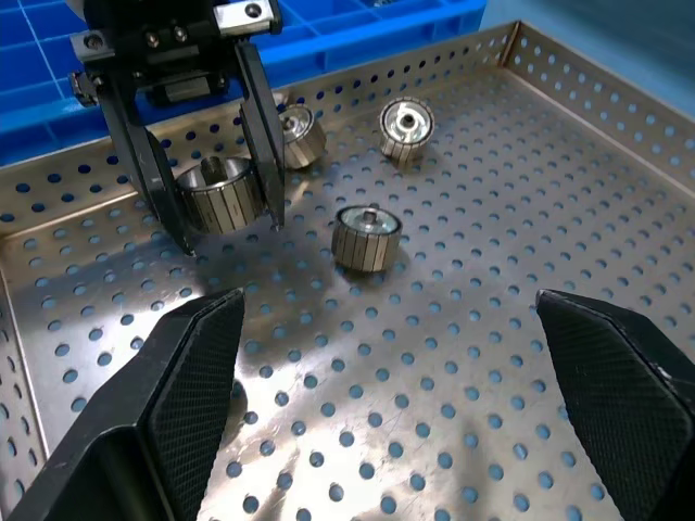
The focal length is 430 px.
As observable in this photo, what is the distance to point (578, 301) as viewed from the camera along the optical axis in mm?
87

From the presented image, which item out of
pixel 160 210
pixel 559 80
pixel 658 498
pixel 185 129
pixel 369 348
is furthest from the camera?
pixel 559 80

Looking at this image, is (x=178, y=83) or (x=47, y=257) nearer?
(x=178, y=83)

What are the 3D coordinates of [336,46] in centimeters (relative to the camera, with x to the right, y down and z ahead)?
(-0.4, -13.5, 26.2)

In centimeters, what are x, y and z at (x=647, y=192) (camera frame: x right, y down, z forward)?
(20.2, -4.7, 27.9)

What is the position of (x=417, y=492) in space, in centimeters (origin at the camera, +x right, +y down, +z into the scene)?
(2.9, 9.0, 16.7)

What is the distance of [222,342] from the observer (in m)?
0.087

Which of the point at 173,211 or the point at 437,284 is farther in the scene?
the point at 437,284

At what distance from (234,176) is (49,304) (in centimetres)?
12.0

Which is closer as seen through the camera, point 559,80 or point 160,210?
point 160,210

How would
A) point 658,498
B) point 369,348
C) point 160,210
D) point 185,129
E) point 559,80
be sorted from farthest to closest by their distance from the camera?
point 559,80 > point 185,129 > point 369,348 > point 160,210 > point 658,498

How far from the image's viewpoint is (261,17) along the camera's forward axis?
16.6 cm

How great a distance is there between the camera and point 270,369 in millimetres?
193

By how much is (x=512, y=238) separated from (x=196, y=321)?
0.695 ft

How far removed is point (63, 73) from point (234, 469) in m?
0.284

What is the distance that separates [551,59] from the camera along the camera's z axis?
0.336 meters

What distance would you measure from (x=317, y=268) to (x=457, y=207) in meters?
0.097

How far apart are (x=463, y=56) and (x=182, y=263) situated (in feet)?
0.869

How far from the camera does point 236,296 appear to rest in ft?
0.315

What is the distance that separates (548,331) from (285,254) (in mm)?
157

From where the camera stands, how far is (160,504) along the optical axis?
6.1 centimetres

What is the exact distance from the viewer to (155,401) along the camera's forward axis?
6.1 centimetres

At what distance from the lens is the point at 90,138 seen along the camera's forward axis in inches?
8.67
